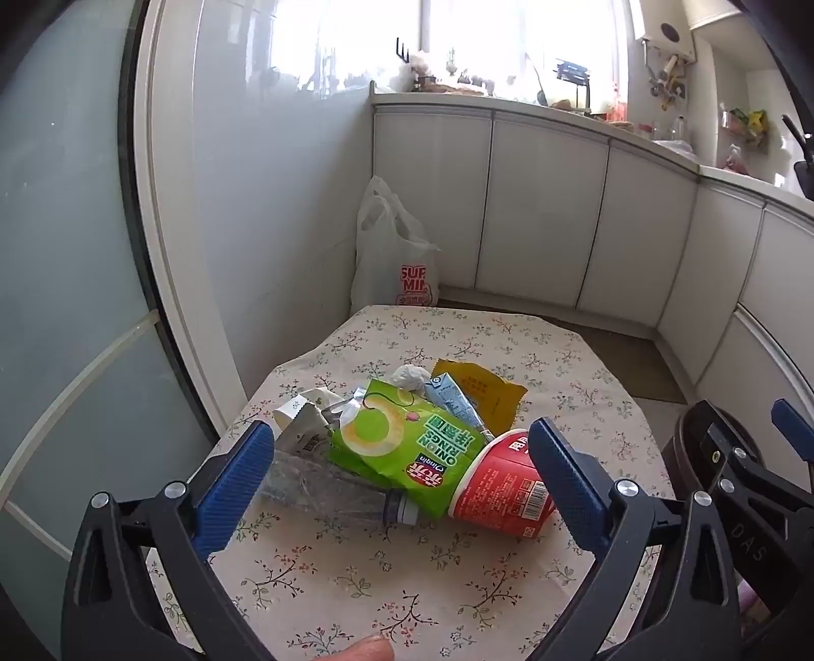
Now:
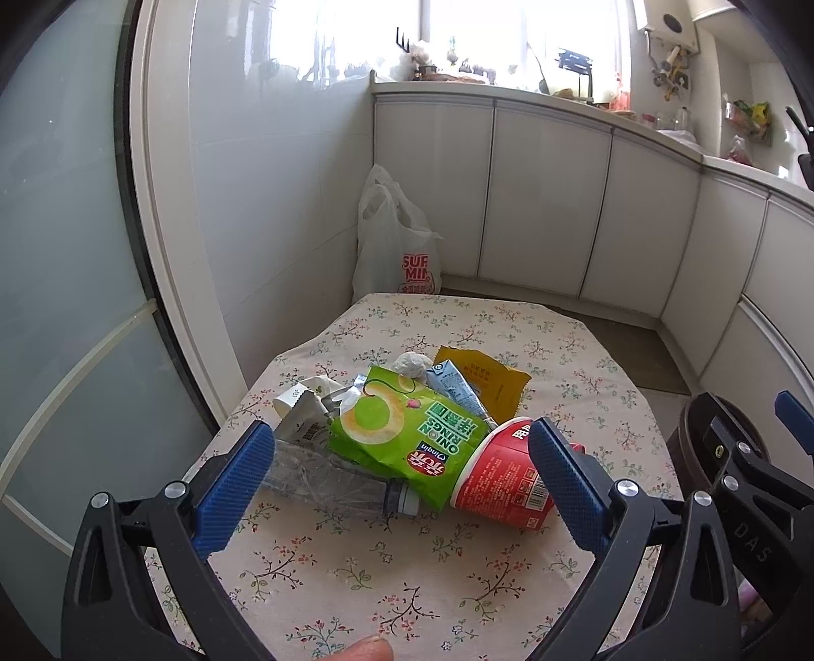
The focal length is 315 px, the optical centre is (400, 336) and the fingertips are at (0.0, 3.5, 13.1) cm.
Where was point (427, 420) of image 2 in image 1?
[426, 433]
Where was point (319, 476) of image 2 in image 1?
[320, 486]
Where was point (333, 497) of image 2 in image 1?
[334, 507]
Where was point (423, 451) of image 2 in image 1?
[421, 463]
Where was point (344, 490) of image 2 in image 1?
[344, 500]
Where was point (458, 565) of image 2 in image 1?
[456, 573]
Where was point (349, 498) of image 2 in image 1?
[349, 508]
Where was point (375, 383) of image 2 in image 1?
[375, 396]
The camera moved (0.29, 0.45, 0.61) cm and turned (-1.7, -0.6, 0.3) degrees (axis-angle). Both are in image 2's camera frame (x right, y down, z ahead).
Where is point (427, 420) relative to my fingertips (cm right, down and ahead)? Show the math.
Same point in image 1: (426, 433)
Lens distortion: small
With the camera's turn undone = (426, 433) rotated by (1.7, 0.6, -0.3) degrees = (430, 423)
Shift in x = 430 - 427 = 3 px, too small to triangulate
Estimated depth ≈ 28.3 cm
Right of the camera ≈ 2.5 cm
Down from the camera ≈ 7.8 cm
From the fingertips = (right, down, depth) - fingertips = (2.5, 7.8, 28.3) - (0.0, 3.5, 13.1) = (2.5, 4.3, 15.2) cm
Between the fingers? no
